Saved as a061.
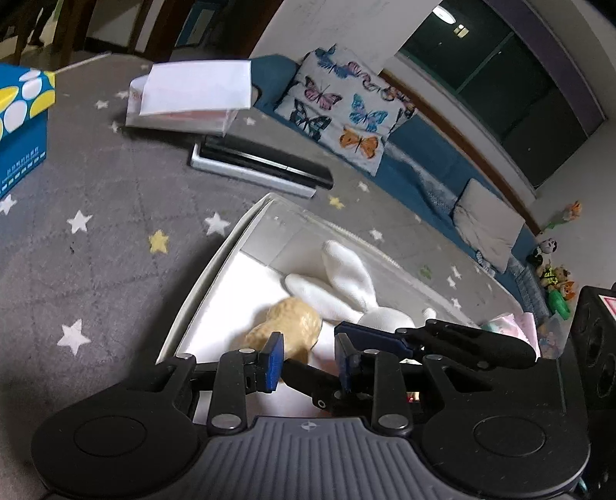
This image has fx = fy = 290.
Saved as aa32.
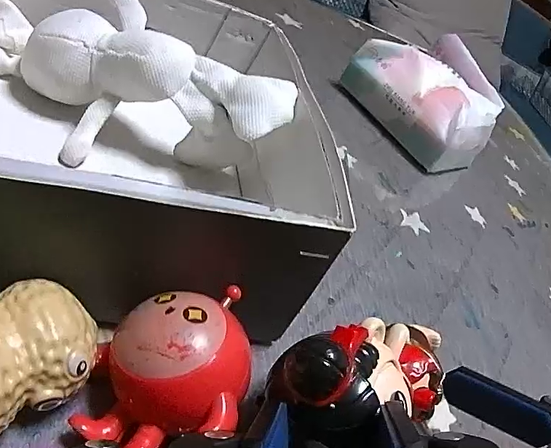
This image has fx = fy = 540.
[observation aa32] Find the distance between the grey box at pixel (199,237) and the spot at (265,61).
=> 17.6 centimeters
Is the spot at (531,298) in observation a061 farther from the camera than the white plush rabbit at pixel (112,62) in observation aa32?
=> yes
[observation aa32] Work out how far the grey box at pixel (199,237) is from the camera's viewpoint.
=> 17.6 centimeters
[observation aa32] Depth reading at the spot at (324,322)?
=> 25.9 centimeters
